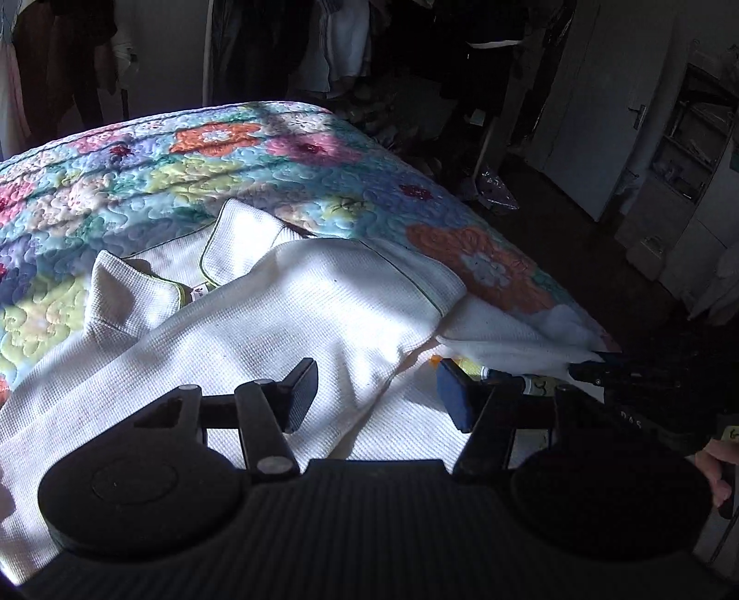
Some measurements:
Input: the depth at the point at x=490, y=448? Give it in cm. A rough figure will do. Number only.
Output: 7
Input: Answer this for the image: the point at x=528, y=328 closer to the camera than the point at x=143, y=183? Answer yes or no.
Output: Yes
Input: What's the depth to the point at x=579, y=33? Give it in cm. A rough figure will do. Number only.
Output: 187
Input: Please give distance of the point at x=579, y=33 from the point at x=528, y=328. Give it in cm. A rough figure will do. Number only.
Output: 307
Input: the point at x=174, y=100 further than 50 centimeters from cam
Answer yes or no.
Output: Yes
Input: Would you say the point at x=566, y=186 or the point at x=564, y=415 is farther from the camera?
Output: point at x=566, y=186
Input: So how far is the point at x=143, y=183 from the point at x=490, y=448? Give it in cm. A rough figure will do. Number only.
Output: 51
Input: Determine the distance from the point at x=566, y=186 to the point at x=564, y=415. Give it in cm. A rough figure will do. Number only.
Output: 295
